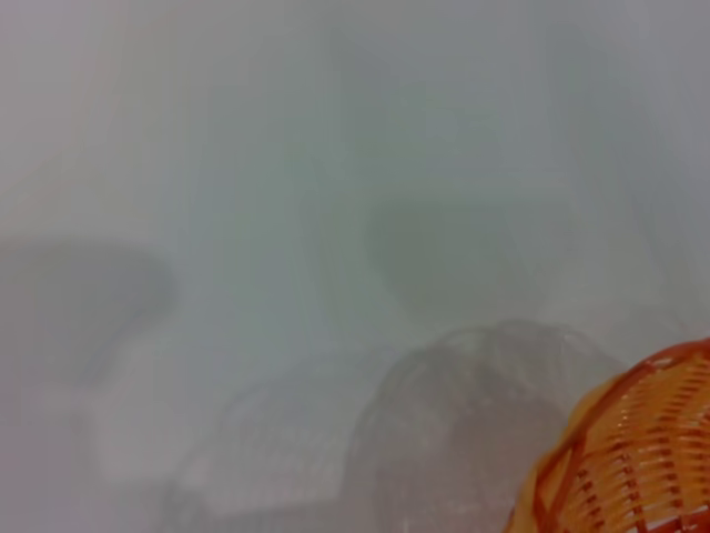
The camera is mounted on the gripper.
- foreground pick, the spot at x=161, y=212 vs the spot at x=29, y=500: the spot at x=29, y=500
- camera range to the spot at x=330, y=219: 27.7 cm
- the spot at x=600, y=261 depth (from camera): 34.5 cm
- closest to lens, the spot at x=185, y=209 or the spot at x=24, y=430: the spot at x=24, y=430
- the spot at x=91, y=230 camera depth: 23.1 cm
